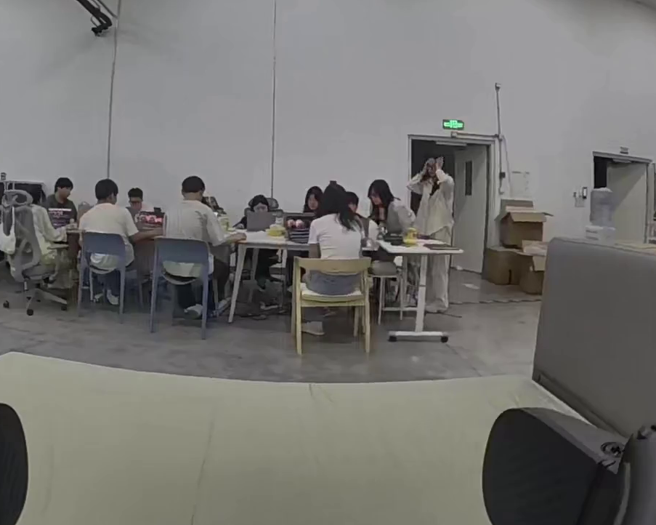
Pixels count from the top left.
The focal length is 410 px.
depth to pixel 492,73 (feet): 20.0
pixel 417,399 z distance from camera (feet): 4.2
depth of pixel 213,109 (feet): 18.5
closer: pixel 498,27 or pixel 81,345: pixel 81,345
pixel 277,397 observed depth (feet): 4.1
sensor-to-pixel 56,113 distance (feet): 17.4
